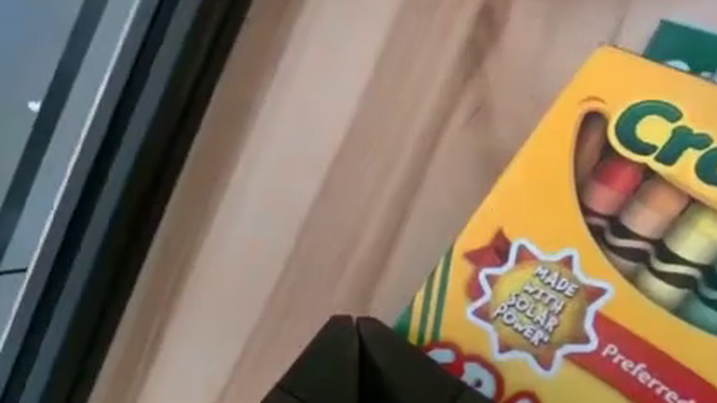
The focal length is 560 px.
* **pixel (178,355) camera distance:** 149 millimeters.
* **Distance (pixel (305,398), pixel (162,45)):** 112 millimeters.
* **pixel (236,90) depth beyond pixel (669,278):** 65 millimeters.
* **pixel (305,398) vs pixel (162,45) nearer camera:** Pixel (305,398).
